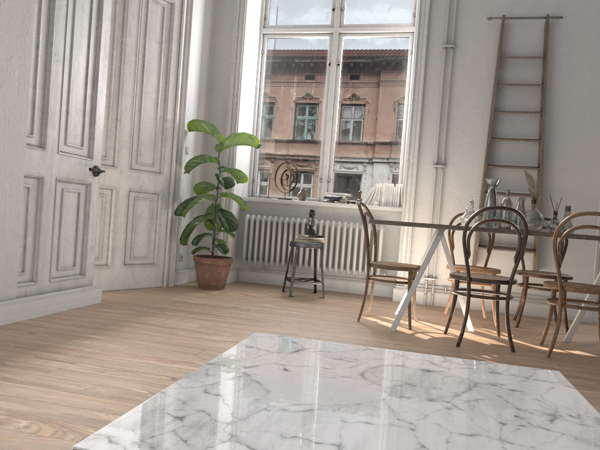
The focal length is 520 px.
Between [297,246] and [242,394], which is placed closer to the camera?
[242,394]

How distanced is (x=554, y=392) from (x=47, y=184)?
3176mm

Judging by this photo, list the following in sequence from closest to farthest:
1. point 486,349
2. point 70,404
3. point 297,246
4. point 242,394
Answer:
point 242,394, point 70,404, point 486,349, point 297,246

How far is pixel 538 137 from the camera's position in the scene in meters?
4.86

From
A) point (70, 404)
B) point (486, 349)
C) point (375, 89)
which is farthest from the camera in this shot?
point (375, 89)

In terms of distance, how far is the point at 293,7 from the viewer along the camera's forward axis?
593 centimetres

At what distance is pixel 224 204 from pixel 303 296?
1.36 meters

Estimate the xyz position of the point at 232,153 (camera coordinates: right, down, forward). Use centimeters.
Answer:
(-72, -82, 555)

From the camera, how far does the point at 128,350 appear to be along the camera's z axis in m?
2.69

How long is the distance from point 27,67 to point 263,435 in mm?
3037

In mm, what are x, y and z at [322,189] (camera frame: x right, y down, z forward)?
(252, -446, 5809)

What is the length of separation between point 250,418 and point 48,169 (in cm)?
299

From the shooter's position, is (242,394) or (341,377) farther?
(341,377)

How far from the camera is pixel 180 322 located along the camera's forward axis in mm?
3455

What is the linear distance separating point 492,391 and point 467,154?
417 centimetres

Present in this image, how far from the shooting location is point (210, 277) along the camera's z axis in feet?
16.3

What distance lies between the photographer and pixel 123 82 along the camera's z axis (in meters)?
4.47

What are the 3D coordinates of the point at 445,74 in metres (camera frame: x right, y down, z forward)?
(1.41, -1.51, 5.06)

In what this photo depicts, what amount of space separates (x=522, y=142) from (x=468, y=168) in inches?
21.3

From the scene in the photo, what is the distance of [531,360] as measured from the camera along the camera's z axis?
314 centimetres

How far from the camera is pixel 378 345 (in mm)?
3223

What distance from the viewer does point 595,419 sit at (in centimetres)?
102
